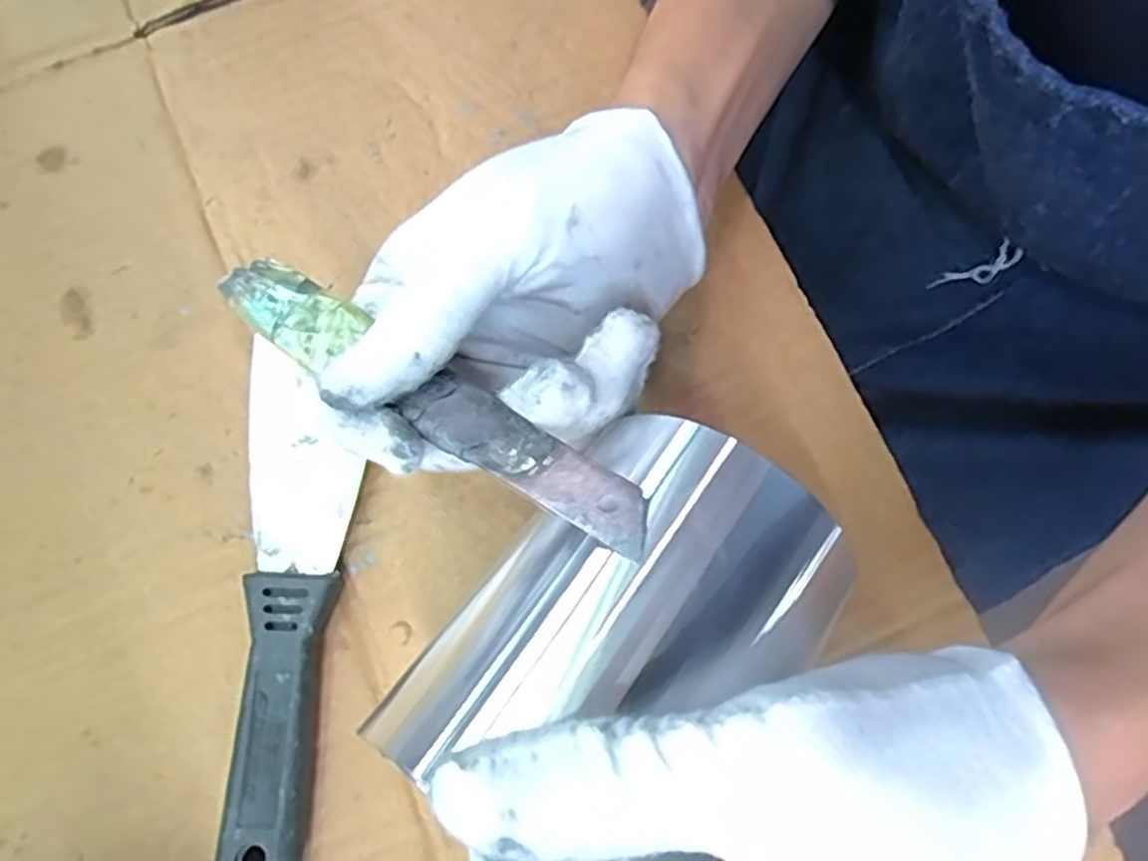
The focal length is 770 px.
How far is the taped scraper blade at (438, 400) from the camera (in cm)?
20.2
